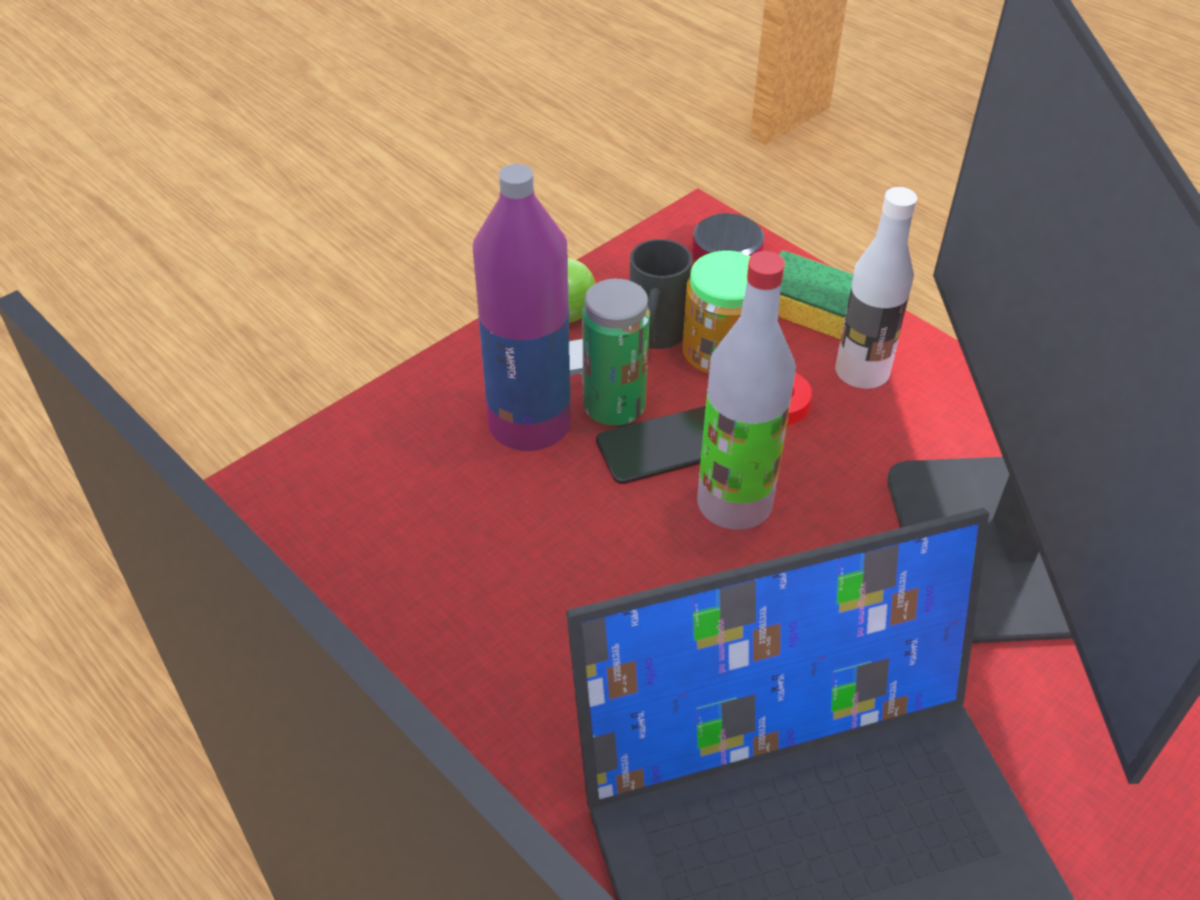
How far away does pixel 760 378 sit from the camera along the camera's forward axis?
1.06m

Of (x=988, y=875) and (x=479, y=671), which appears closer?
(x=988, y=875)

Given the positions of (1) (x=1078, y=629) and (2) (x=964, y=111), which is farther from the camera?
(2) (x=964, y=111)

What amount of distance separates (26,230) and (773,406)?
2491mm

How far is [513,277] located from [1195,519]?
59.1 cm

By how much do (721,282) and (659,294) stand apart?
74 millimetres

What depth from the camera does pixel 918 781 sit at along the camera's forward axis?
39.51 inches

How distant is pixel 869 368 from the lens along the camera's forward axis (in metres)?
1.31

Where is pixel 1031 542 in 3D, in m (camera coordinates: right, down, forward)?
(0.402, 0.086, 1.138)

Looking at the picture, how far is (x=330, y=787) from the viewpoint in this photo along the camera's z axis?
3.260 feet

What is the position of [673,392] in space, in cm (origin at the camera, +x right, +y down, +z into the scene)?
(8.0, -6.3, 132.9)

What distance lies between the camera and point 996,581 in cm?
114.5

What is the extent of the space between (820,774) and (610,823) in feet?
0.59

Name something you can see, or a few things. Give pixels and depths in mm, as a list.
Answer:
- bottle [878,297]: 1242 mm
- monitor [1078,374]: 969 mm

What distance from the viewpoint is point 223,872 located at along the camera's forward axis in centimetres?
187.7

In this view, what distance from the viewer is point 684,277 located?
1314 mm

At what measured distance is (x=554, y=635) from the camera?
3.654ft

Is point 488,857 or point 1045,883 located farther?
point 1045,883
